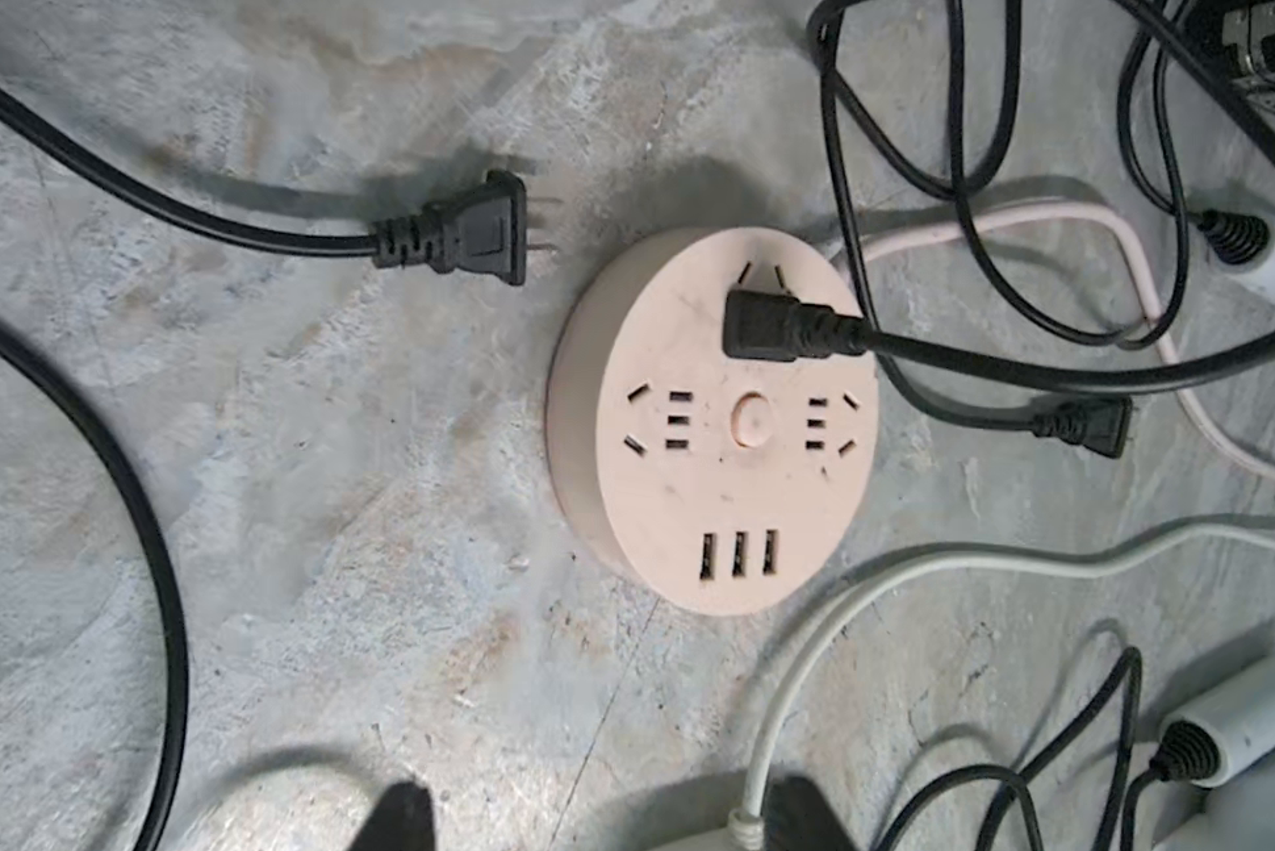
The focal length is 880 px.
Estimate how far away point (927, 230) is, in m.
0.327
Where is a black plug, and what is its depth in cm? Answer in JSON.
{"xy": [1092, 420], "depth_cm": 37.7}
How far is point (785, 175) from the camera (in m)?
0.302
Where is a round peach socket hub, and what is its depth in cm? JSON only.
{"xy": [707, 459], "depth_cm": 25.4}
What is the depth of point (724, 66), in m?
0.286
